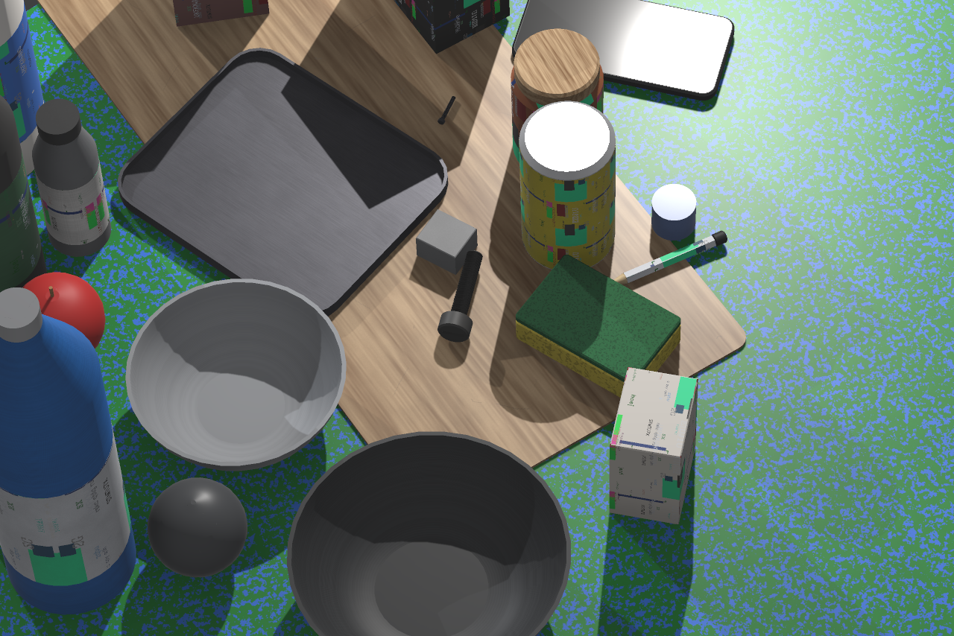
In this image, the depth of the tray at (283,179) is roughly 2.86 m.
The block at (446,241) and the sponge at (596,325) are 0.13 m apart.
The 3D distance between the phone at (642,42) and the tray at (283,179) comes to 0.28 m.
In this image, the depth of the spot at (481,143) is roughly 2.88 m.
The distance from the spot at (497,330) to the spot at (204,229) is 0.22 m.
The sponge at (596,325) is at a depth of 2.75 m.
